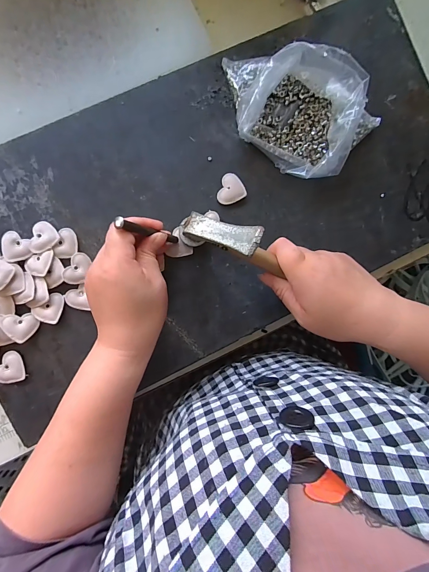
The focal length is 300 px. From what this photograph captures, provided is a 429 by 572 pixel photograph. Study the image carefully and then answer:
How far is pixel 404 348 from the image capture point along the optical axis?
261mm

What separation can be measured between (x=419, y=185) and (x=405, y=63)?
144mm

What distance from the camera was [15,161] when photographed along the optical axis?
0.310m

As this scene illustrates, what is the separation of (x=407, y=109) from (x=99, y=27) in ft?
1.171

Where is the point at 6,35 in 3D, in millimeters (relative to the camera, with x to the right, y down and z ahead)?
(-216, -261, 309)

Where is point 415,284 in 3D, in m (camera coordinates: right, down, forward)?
(0.401, -0.003, 0.590)

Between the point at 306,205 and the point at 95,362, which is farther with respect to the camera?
the point at 306,205

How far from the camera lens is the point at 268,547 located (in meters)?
0.155

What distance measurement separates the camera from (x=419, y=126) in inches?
13.66

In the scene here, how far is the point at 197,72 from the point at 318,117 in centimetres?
14.2

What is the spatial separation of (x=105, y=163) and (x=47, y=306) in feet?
0.540

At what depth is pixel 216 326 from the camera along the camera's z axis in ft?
1.094

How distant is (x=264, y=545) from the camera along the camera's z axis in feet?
0.511

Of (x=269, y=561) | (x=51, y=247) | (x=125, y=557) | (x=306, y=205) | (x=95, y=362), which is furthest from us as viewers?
(x=306, y=205)

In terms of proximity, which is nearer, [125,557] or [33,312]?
[125,557]

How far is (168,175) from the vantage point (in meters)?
0.327

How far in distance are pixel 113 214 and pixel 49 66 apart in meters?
0.170

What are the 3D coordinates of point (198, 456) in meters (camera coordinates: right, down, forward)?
(-0.011, 0.117, 0.203)

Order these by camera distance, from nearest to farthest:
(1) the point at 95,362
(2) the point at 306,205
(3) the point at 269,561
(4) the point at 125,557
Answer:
(3) the point at 269,561
(4) the point at 125,557
(1) the point at 95,362
(2) the point at 306,205

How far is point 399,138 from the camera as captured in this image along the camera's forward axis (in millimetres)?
345

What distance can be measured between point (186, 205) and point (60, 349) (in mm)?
208

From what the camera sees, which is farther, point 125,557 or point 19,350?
point 19,350

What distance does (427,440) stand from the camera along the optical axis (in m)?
0.190
